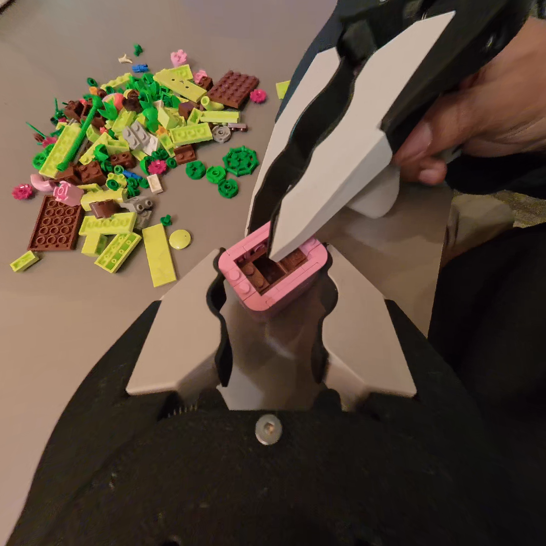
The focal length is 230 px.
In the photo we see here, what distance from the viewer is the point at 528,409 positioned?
11.5 cm

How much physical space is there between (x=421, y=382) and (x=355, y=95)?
10.4 cm

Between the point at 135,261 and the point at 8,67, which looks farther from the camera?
the point at 8,67

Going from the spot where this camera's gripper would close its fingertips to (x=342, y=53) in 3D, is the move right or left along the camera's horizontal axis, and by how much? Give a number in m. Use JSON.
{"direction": "right", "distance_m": 0.035}

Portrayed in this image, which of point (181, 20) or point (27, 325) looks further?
point (181, 20)

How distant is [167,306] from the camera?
0.09 metres

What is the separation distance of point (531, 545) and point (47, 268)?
0.31 meters

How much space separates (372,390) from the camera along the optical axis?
0.06m

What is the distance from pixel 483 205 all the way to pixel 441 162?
0.640 feet

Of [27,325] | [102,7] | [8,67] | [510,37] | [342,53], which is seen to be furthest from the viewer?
[102,7]

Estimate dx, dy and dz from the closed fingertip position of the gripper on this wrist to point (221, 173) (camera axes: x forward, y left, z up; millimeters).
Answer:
(34, 42, 67)

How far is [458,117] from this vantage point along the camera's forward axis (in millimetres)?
102

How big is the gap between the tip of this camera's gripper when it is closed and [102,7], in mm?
369

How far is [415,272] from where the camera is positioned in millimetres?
161

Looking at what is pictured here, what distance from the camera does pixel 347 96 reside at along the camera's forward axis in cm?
11.2

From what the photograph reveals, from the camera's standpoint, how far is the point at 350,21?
10.6cm

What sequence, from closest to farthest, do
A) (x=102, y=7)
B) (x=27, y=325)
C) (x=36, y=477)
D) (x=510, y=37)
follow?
(x=36, y=477), (x=510, y=37), (x=27, y=325), (x=102, y=7)

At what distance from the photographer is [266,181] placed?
0.12 m

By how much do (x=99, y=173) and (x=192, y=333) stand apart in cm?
18.1

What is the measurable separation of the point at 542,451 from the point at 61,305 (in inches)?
11.21

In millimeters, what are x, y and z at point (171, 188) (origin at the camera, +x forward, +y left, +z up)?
(188, 83, 70)

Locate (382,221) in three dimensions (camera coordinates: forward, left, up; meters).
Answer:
(0.174, -0.083, 0.039)

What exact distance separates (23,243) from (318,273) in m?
0.22

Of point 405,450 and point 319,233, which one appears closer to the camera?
point 405,450

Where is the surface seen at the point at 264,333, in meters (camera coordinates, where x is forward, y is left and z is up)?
(0.151, 0.006, -0.040)

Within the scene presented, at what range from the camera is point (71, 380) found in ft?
0.48

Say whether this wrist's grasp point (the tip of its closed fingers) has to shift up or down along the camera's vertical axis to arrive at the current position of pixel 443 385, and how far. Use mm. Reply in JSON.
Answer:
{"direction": "down", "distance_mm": 45}
